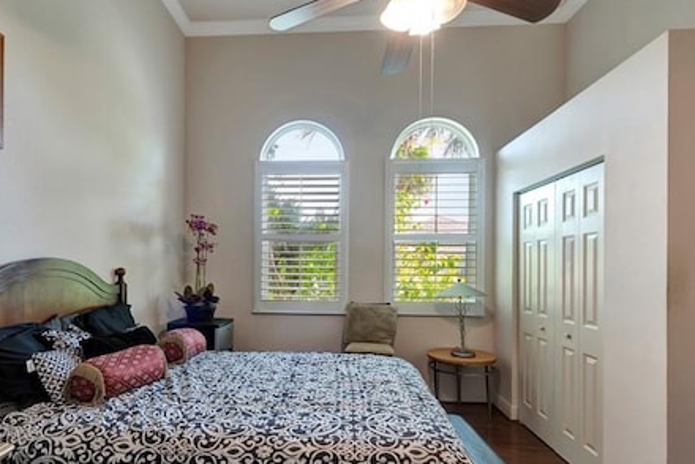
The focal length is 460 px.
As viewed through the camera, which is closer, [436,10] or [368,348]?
[436,10]

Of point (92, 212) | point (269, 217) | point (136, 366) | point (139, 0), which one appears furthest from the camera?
point (269, 217)

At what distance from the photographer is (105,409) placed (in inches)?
66.7

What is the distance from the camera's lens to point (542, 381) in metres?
3.61

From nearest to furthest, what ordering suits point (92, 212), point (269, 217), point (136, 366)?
point (136, 366)
point (92, 212)
point (269, 217)

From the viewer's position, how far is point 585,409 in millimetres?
3036

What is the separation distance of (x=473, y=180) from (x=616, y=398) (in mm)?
2330

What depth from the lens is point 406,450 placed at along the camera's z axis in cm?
154

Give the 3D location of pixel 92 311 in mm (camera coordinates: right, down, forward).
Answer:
(-1501, 469, 2536)

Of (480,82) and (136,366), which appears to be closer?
(136,366)

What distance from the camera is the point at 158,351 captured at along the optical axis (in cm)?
218

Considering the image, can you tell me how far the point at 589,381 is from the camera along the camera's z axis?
3.00 metres

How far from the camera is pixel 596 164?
2.97m

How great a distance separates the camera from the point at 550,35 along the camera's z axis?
459 cm

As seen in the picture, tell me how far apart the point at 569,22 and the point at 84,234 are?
4.49 meters

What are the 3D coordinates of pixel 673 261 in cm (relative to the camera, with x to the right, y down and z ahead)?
(151, 14, 233)

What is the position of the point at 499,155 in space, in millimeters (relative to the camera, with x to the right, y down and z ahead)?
(1361, -689, 4404)

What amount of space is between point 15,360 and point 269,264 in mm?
2816

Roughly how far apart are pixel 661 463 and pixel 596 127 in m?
1.83

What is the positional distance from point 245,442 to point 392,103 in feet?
11.9

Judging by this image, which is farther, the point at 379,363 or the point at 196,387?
the point at 379,363

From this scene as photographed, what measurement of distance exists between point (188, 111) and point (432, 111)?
2362mm

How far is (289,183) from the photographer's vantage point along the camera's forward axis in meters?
4.47
